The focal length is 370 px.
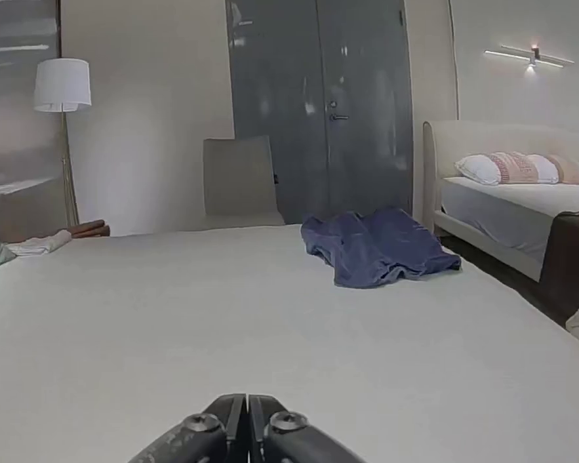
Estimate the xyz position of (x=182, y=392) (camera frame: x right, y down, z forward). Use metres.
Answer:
(-0.139, 0.214, 0.450)

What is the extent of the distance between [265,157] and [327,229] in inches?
37.20

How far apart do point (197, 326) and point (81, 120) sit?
266.5cm

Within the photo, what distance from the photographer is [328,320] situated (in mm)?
642

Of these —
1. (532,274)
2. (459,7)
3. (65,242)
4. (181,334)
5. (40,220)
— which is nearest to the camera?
(181,334)

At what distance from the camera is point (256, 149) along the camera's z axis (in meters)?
1.967

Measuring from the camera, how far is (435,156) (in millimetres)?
2794

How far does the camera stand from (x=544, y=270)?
1584mm

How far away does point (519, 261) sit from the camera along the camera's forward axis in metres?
1.808

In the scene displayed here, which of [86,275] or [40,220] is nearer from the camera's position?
[86,275]

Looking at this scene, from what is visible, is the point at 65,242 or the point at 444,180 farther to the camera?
the point at 444,180

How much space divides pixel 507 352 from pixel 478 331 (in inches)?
2.94

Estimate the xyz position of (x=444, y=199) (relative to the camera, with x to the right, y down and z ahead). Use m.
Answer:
(1.212, -0.253, 2.769)

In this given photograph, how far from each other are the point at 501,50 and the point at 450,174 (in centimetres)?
135.7

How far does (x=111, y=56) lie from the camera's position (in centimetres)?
251.2

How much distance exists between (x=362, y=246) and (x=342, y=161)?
2.101 meters

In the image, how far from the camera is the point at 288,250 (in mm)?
1047

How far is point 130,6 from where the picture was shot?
96.11 inches

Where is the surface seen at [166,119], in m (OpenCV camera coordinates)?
(-0.929, -0.870, 2.683)

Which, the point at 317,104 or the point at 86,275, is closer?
the point at 86,275

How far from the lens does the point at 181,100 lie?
2.670 meters

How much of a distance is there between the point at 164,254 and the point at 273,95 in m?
2.047

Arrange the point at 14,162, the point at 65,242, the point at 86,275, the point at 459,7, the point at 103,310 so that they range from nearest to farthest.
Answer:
the point at 103,310, the point at 86,275, the point at 65,242, the point at 14,162, the point at 459,7
